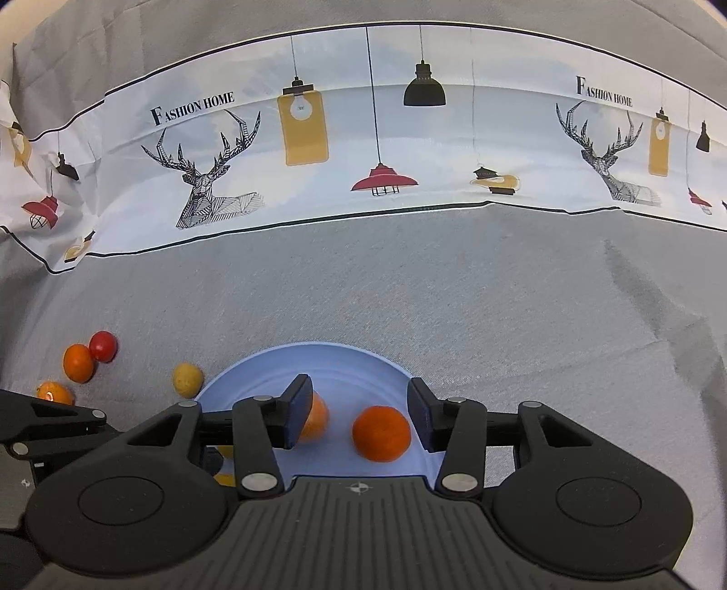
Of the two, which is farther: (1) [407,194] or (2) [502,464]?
(1) [407,194]

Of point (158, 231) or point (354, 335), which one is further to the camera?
point (158, 231)

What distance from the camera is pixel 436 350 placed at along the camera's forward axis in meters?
0.261

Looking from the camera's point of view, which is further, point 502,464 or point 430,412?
point 502,464

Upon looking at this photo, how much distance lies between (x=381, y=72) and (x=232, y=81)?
0.198 m

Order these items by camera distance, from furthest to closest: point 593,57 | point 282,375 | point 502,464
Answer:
point 593,57 → point 282,375 → point 502,464

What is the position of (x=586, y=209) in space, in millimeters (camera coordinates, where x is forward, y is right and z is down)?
(355, 290, -122)

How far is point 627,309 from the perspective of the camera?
0.259 metres

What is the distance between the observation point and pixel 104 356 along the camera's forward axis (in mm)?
261

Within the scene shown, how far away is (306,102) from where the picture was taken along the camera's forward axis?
0.389m

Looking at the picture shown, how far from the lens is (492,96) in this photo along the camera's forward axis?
374mm

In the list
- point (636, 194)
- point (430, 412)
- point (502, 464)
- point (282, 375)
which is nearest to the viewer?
point (430, 412)

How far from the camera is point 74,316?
0.304 metres

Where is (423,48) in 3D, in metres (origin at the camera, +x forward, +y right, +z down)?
(0.339, 0.079, -0.330)

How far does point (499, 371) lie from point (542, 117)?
385mm

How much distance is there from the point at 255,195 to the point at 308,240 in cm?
12.4

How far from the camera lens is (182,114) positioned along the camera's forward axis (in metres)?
0.377

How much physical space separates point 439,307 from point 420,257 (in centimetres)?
6.0

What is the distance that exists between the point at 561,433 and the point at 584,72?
20.74 inches

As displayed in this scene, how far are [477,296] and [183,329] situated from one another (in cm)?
27.5

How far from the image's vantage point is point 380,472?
203 mm

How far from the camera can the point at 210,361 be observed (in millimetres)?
270

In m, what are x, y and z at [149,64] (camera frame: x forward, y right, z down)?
(0.309, -0.294, -0.333)
